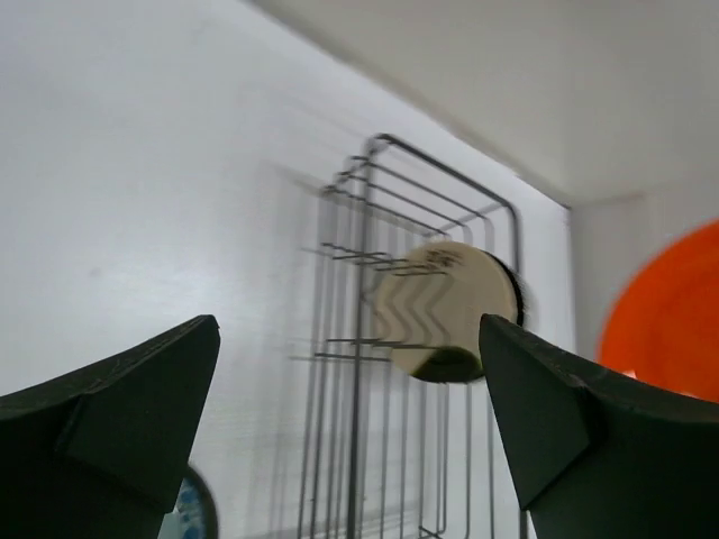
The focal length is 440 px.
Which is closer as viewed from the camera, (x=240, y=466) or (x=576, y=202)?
(x=240, y=466)

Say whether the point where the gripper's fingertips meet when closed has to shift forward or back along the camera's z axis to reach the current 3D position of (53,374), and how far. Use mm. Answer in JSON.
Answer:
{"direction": "forward", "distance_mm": 143}

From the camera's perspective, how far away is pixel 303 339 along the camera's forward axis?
1.426 ft

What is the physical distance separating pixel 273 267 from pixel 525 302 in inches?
10.16

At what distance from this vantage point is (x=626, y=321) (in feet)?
0.74

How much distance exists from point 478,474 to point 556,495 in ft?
1.86

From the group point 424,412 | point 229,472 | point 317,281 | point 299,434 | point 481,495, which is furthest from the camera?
point 481,495

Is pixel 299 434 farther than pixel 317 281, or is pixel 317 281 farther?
pixel 317 281

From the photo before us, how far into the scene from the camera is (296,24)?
0.47 metres

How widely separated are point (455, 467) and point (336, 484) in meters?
0.20

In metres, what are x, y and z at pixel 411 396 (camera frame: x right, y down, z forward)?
(0.059, 0.145, 0.527)

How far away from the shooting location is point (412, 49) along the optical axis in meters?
0.52

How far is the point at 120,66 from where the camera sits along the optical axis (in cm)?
34.9

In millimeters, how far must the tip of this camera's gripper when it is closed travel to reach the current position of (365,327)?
344

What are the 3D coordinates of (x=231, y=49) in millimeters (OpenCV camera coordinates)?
(-126, -218, 421)

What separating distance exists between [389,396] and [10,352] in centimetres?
35.1

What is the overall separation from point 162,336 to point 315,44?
0.47 meters

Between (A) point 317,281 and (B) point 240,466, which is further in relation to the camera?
(A) point 317,281

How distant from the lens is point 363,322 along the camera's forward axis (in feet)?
1.61

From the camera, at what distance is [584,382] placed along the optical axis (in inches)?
3.33

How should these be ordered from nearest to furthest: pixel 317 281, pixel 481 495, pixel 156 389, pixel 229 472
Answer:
1. pixel 156 389
2. pixel 229 472
3. pixel 317 281
4. pixel 481 495

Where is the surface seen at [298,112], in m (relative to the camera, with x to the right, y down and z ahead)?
(-0.069, -0.173, 0.467)

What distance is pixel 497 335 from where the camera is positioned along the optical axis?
127 millimetres

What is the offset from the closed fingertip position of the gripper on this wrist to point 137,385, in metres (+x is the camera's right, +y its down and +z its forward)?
(-0.043, 0.008, -0.054)

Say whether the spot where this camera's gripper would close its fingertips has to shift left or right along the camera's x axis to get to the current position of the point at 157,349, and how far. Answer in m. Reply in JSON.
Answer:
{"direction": "left", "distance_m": 0.045}

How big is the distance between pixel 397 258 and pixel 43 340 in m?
0.33

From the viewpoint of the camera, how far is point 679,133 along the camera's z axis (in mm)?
665
